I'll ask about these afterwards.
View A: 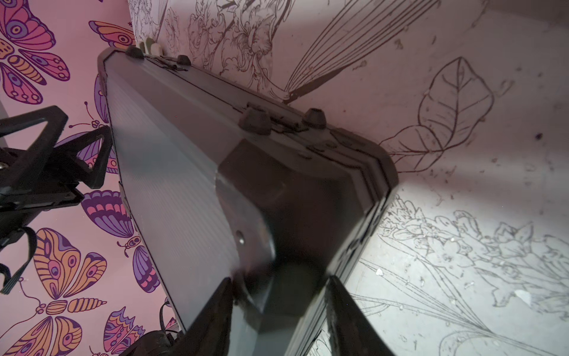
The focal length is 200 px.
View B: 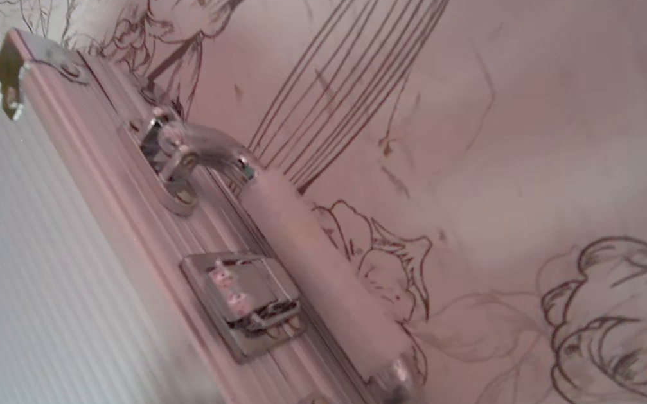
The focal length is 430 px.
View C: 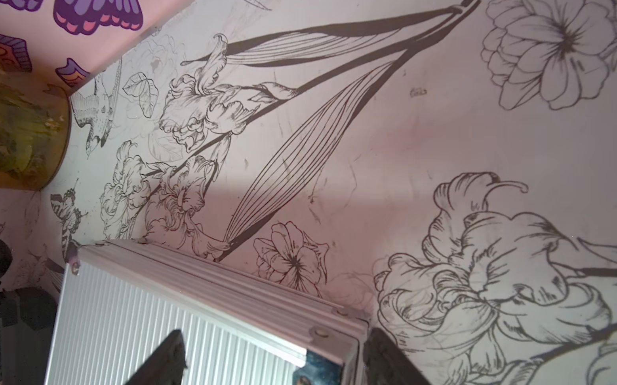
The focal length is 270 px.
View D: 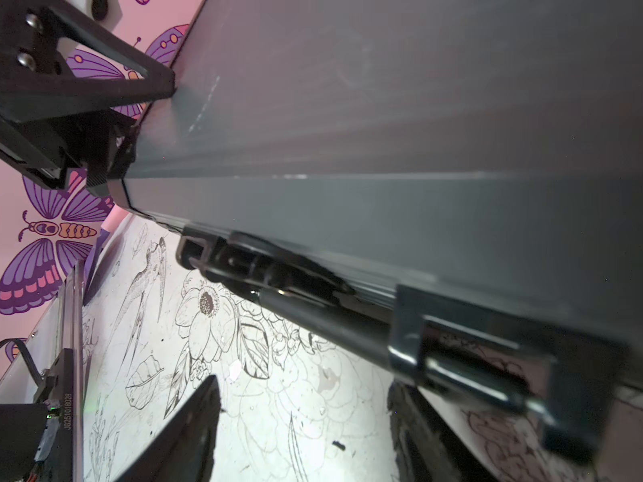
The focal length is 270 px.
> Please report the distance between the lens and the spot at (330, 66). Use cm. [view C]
19 cm
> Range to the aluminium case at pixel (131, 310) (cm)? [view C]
15 cm
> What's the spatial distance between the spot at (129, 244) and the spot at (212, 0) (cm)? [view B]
11 cm
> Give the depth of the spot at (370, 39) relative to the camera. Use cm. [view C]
18 cm
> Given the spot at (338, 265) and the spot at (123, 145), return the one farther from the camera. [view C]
the spot at (123, 145)
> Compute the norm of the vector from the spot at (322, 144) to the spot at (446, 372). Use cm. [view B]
8 cm
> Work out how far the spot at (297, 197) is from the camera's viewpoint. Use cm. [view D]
6 cm
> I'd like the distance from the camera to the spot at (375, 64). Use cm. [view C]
18 cm
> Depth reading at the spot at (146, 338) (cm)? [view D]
26 cm
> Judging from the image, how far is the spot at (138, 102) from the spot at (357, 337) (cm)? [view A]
19 cm
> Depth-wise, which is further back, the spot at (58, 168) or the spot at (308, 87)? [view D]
the spot at (58, 168)
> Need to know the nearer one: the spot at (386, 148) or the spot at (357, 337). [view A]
the spot at (357, 337)
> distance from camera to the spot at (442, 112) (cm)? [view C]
16 cm
